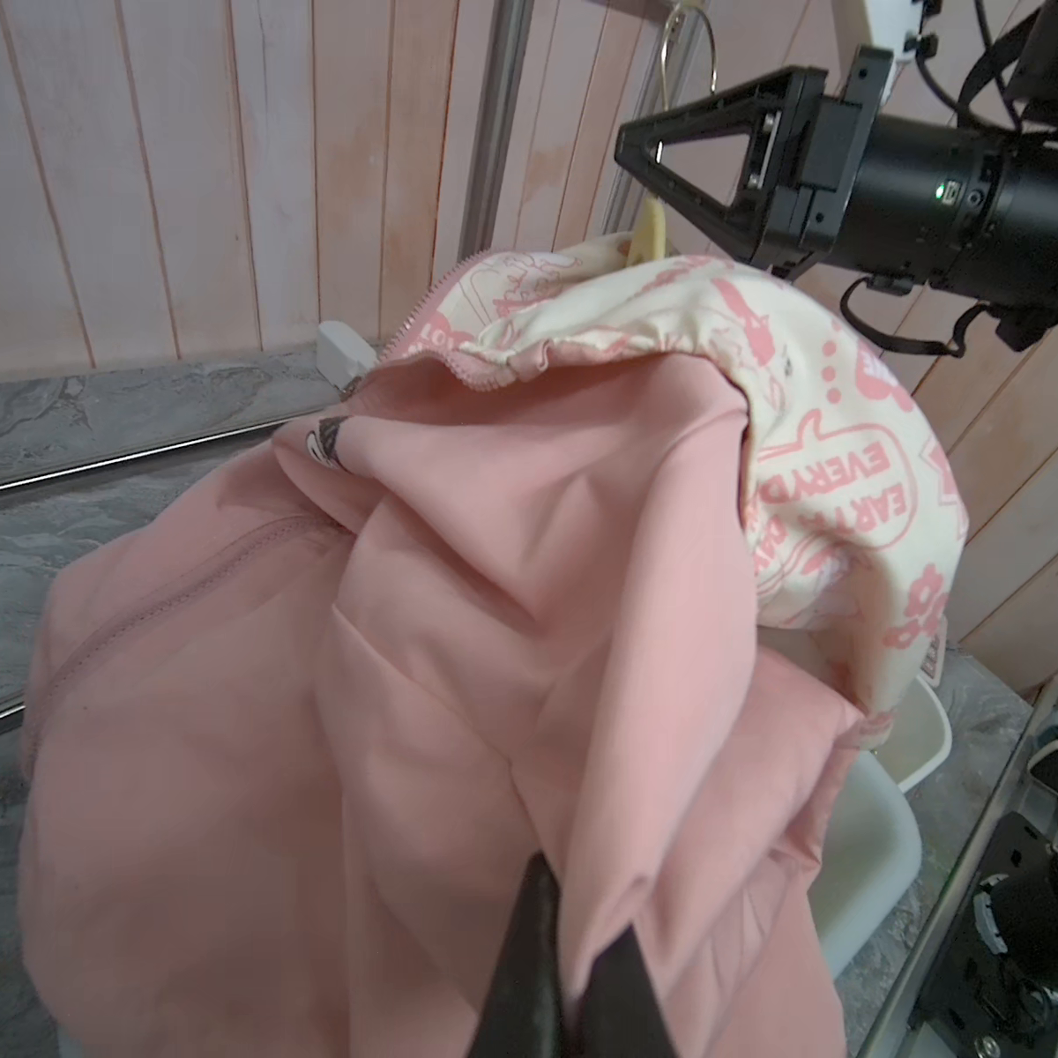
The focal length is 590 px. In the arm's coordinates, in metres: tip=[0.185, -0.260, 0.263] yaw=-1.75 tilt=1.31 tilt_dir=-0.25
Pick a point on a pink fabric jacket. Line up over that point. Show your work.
Pink fabric jacket: at (248, 740)
Where the gripper would land: below the image
Error right in the image ≈ -0.086 m
Error up in the image ≈ 0.071 m
Image right, in the arm's axes = (cos(yaw), sin(yaw)) = (cos(-1.75), sin(-1.75)) = (-0.178, -0.984)
Image up, in the arm's axes = (-sin(yaw), cos(yaw)) = (0.984, -0.178)
Move = error right × image right + error up × image up = -0.086 × (-0.178, -0.984) + 0.071 × (0.984, -0.178) = (0.085, 0.072) m
Goal = tip + move = (0.185, -0.260) + (0.085, 0.072) = (0.270, -0.188) m
Length of the move = √(0.085² + 0.072²) = 0.111 m
Already lined up (within 0.02 m)? 0.111 ≥ 0.02, so no
